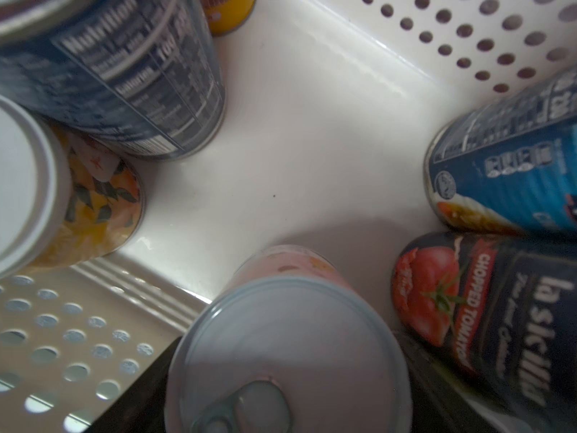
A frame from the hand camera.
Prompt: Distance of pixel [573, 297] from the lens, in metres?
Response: About 0.074 m

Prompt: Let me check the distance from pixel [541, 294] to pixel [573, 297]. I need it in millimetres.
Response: About 8 mm

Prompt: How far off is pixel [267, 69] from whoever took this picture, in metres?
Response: About 0.165 m

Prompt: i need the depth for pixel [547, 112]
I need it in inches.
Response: About 3.9 in

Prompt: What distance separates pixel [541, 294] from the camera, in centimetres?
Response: About 8.2 cm

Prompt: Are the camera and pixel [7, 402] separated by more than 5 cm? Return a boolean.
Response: True

